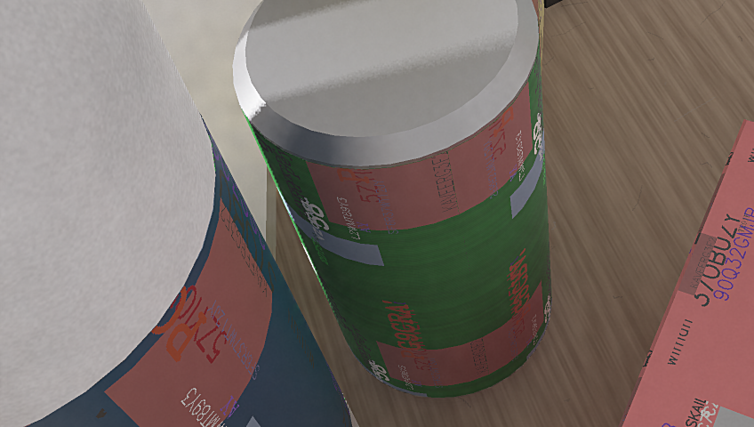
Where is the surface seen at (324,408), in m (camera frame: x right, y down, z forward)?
(-0.011, 0.042, 0.204)

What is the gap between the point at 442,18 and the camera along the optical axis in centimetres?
19.6

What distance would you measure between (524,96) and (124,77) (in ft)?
0.318

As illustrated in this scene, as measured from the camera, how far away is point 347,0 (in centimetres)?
20.4

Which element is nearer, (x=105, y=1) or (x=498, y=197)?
(x=105, y=1)

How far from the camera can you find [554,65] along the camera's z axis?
344mm

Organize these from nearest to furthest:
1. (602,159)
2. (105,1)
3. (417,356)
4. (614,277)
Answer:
1. (105,1)
2. (417,356)
3. (614,277)
4. (602,159)

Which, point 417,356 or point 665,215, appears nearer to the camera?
point 417,356

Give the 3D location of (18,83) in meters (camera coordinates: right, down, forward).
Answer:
(-0.039, -0.014, 0.101)

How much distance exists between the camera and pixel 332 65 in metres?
0.194

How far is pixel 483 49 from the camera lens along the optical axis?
189 mm

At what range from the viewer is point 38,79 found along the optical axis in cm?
10.3

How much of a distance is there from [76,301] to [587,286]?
203 mm

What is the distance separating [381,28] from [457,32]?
16 millimetres

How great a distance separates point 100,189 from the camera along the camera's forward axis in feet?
0.371

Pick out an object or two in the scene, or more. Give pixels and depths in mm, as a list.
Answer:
- can (411, 176): 186 mm

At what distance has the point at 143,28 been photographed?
12.4 cm

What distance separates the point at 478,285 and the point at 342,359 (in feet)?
0.262
